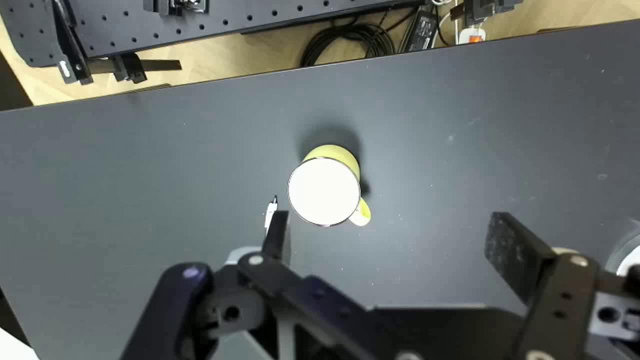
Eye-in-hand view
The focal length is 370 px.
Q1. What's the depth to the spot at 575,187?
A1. 51.5 centimeters

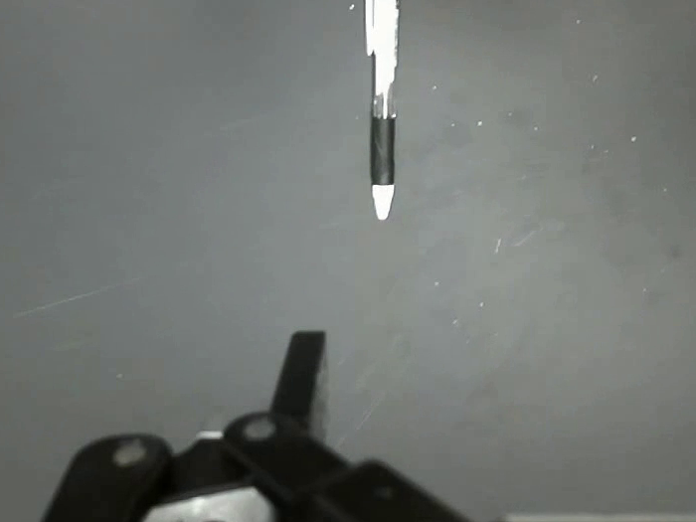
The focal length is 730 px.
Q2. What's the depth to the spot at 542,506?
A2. 47.2 centimeters

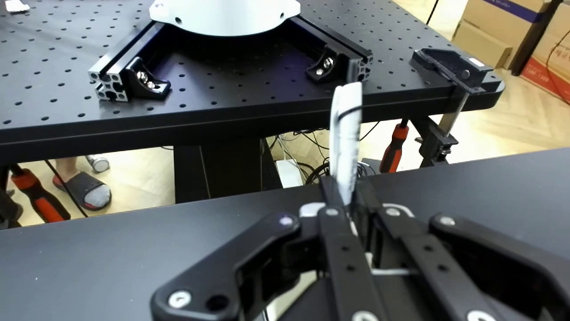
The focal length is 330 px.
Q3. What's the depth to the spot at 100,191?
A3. 123.2 centimeters

